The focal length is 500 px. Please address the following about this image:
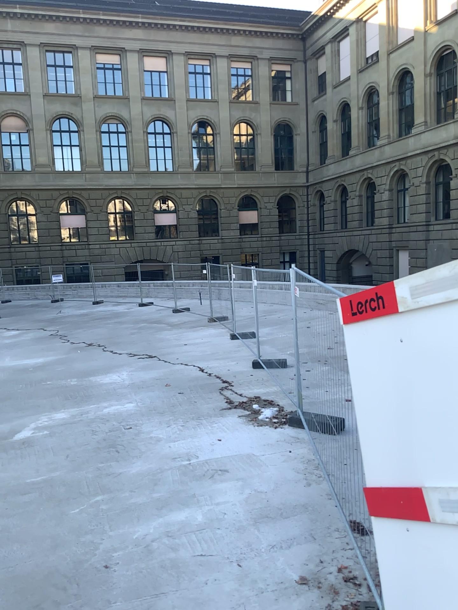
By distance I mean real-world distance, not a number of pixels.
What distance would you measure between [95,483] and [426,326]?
3833mm

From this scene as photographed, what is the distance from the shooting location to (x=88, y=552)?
388cm

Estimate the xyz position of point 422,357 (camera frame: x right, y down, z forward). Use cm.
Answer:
(85, 26, 221)

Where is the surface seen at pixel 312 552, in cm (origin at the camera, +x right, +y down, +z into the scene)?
(64, 192, 380)

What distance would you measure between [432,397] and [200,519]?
2768 millimetres

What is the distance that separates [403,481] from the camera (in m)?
2.37

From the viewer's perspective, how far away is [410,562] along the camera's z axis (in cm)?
236

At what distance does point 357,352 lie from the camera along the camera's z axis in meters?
2.68

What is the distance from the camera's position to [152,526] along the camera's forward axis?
4180mm

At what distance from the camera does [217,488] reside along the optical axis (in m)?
4.74

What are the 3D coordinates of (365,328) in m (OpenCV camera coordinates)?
(0.70, 0.16, 2.59)

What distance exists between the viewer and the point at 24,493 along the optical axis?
15.5 feet

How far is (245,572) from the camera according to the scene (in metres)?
3.62

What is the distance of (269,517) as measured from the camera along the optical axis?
427 cm
